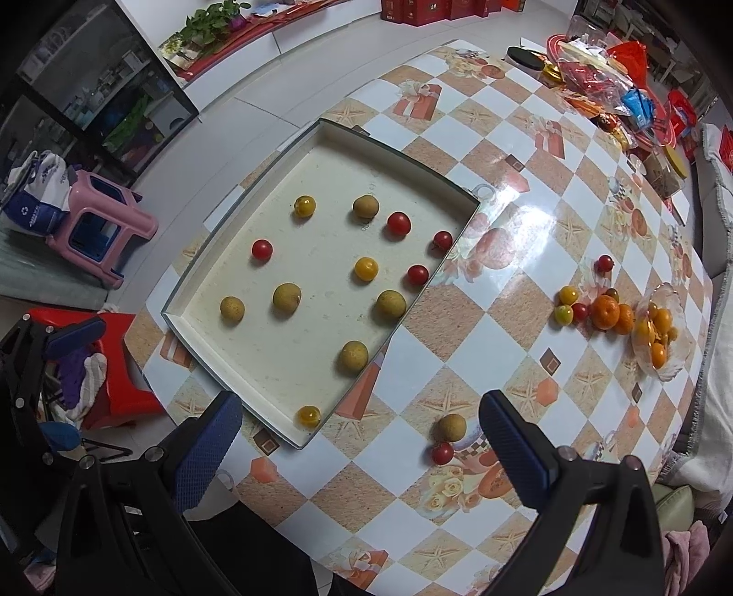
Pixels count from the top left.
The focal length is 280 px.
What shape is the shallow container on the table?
Rectangular
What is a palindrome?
A palindrome is a word or phrase that reads the same forwards and backwards, such as "level".
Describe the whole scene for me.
A robot's dark arms reach over a table covered with a checked, starfish-patterned cloth. Small red, yellow and brown round fruits are spread about, and more orange ones sit in and near a clear bowl. Around the table are stools, a glass-fronted cabinet, a plant and a pale sofa.
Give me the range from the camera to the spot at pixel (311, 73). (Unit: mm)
The depth is 1031 mm.
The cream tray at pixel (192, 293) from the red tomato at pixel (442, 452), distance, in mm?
Best guess: 312 mm.
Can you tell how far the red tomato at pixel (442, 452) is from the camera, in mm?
Maybe 228 mm.
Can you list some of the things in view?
There are small round fruits, a table with a patterned cover, a pink stool, a red stool, a leafy plant and two dark gripper arms.
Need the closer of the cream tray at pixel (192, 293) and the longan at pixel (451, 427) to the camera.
Pretty sure it's the longan.
